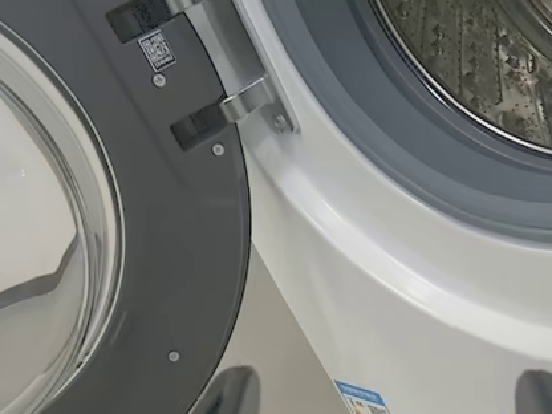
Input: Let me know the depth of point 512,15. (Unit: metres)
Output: 0.688 m
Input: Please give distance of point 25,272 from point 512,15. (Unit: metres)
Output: 0.528 m
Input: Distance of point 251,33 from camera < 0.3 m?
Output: no
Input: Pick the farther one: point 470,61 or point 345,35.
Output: point 470,61
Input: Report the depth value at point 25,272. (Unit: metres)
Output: 0.435 m
